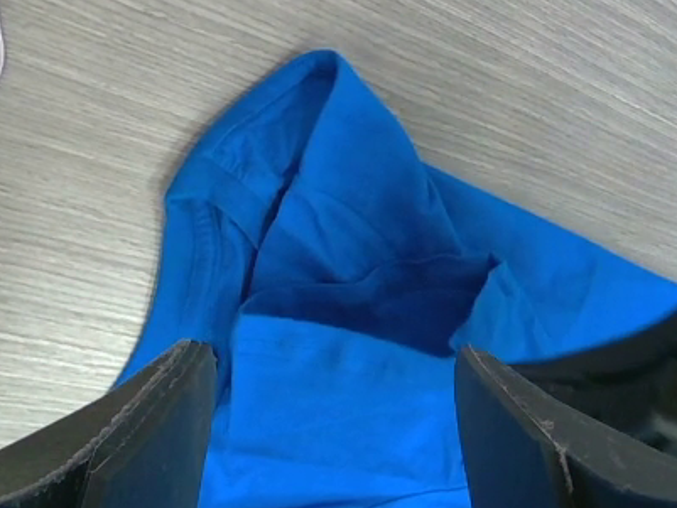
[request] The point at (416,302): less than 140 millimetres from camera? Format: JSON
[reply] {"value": false}
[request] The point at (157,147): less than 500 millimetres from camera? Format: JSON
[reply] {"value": true}
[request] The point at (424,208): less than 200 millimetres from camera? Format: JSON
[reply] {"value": false}
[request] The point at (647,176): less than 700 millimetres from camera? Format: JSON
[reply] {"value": true}
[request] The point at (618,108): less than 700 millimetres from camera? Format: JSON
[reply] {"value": true}
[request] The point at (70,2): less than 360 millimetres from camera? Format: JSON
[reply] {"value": true}
